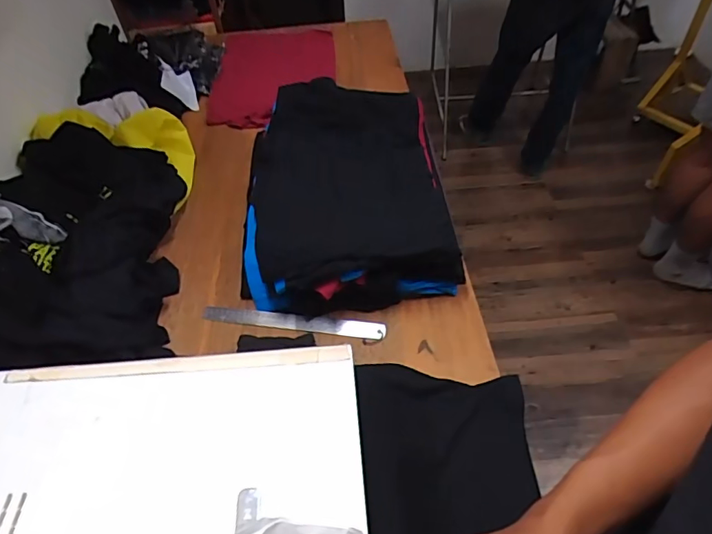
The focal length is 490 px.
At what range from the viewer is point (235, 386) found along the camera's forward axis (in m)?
0.603

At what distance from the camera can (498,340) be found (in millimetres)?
1716

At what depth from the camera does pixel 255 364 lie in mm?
621

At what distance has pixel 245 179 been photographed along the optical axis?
1149mm

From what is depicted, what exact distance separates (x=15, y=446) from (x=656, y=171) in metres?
2.516

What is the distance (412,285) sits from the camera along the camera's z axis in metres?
0.854

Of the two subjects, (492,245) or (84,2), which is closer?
(84,2)

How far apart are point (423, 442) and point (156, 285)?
0.533 metres

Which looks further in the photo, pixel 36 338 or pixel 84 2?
pixel 84 2

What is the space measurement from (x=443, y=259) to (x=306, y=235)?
231mm

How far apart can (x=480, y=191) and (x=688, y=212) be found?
32.84 inches

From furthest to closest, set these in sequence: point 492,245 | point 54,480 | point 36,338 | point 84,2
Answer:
point 492,245, point 84,2, point 36,338, point 54,480

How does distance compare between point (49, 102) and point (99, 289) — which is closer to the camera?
point (99, 289)

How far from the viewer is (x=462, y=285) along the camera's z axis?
87.9cm

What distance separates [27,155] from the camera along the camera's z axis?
1.033 meters

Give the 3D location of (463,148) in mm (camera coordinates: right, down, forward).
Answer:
(525, -575, 2400)

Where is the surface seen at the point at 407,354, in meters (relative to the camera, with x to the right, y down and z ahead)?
(0.086, 0.145, 0.815)

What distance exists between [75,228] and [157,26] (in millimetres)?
1051

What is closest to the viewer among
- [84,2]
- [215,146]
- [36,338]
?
[36,338]

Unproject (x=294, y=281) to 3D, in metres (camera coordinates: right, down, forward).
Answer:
(-0.099, 0.024, 0.789)

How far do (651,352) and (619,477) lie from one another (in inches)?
60.66

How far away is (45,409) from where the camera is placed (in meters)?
0.582

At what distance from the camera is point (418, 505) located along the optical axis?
612 millimetres
